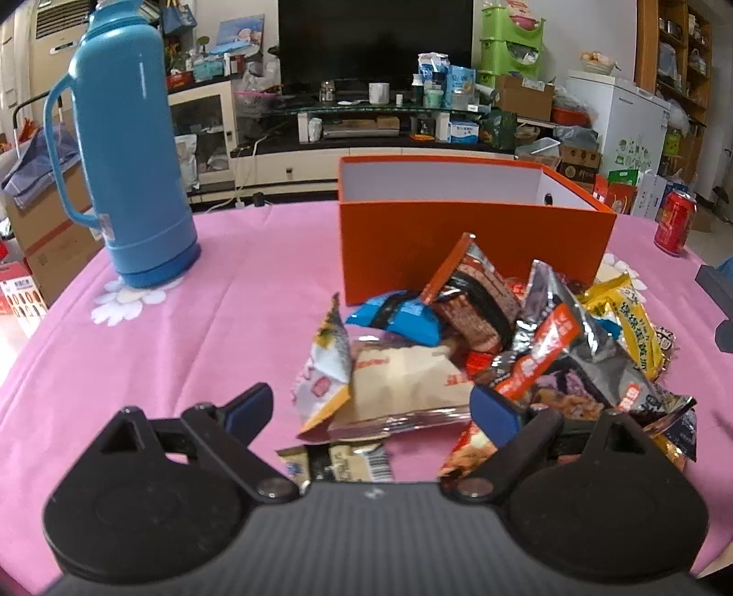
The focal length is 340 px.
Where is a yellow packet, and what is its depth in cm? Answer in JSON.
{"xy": [628, 317], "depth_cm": 21.9}
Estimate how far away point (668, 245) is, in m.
0.450
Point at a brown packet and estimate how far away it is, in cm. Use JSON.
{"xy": [477, 298], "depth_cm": 23.4}
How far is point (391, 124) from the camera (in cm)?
147.4
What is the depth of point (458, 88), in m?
1.385
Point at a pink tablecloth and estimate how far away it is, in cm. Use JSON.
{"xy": [206, 321], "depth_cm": 29.8}
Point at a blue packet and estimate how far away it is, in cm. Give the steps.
Location: (403, 317)
Edge pixels: (363, 303), (443, 326)
Size in the image = √((443 − 363)² + (326 − 303)²) = 83 px
Actual size ≈ 6.5 cm
Depth = focal length × actual size / size in the image = 340 × 6.5 / 83 = 26.6 cm
